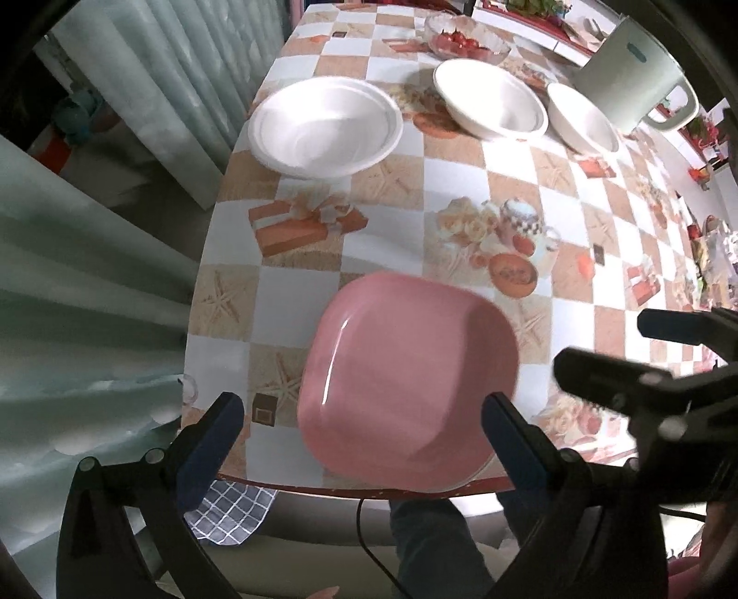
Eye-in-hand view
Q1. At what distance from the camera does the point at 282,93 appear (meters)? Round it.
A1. About 0.20 meters.

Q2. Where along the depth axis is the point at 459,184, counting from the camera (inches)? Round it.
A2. Roughly 9 inches.

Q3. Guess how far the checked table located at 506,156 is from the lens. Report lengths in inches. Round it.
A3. It's roughly 10 inches from the lens.

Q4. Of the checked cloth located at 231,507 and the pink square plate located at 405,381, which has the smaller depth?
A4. The pink square plate sits closer.

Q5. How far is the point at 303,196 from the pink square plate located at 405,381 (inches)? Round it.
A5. 7 inches

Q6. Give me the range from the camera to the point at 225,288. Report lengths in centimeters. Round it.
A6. 22 centimeters.

